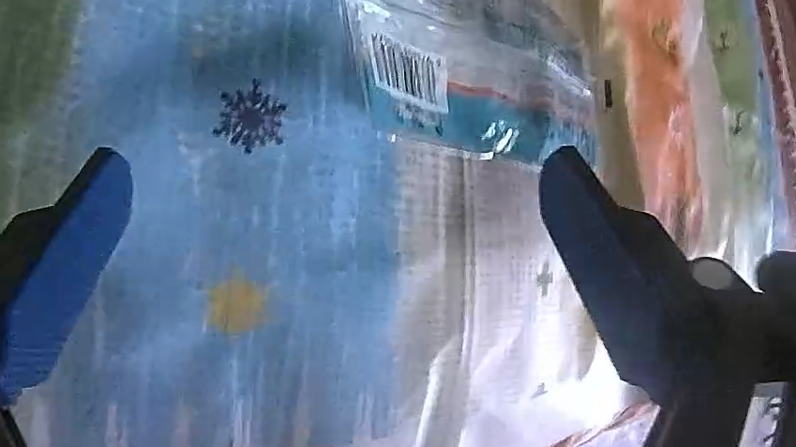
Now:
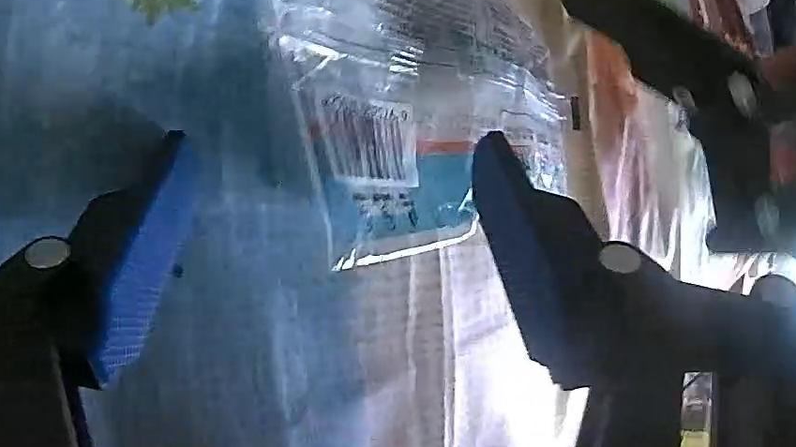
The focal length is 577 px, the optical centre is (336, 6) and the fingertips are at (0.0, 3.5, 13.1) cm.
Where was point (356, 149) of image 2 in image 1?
[394, 72]
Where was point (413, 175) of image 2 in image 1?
[443, 104]
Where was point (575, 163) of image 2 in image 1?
[606, 134]
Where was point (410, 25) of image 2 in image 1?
[444, 0]
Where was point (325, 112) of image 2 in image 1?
[373, 44]
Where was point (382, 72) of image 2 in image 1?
[422, 30]
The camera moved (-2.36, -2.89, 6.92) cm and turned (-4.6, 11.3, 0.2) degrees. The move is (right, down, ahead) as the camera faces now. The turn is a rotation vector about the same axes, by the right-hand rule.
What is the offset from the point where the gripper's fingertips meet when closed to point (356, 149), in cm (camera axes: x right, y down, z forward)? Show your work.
In image 1: (394, 72)
Lens distortion: small
Corrected for the turn = (394, 72) rotated by (4.6, -11.3, -0.2) degrees = (280, 25)
Disparity in y = 25 - 149 = -124 px
Pixels from centre = 25 - 6 = 19 px
Depth = (focal length * move down - pixels from centre * move ahead) / disparity = (577 * (-2.89) - 19 * 6.92) / (-124) = (-1667.53 - 131.48) / (-124) = -1799.01 / (-124) = 14.5 cm
Right of the camera = (x - centre x) * depth / focal length = (356 - 336) * 14.5 / 577 = 0.5 cm
Down from the camera = (y - centre y) * depth / focal length = (149 - 6) * 14.5 / 577 = 3.6 cm
From the fingertips = (right, down, depth) - fingertips = (0.5, 3.6, 14.5) - (0.0, 3.5, 13.1) = (0.5, 0.1, 1.4) cm
Between the fingers? maybe
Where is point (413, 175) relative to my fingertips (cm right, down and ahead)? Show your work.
In image 1: (443, 104)
Lens distortion: small
Corrected for the turn = (443, 104) rotated by (4.6, -11.3, -0.2) degrees = (328, 55)
Disparity in y = 55 - 175 = -120 px
Pixels from centre = 55 - 6 = 49 px
Depth = (focal length * move down - pixels from centre * move ahead) / disparity = (577 * (-2.89) - 49 * 6.92) / (-120) = (-1667.53 - 339.08) / (-120) = -2006.61 / (-120) = 16.7 cm
Right of the camera ≈ 2.3 cm
Down from the camera ≈ 5.1 cm
From the fingertips = (right, down, depth) - fingertips = (2.3, 5.1, 16.7) - (0.0, 3.5, 13.1) = (2.3, 1.6, 3.6) cm
Between the fingers? no
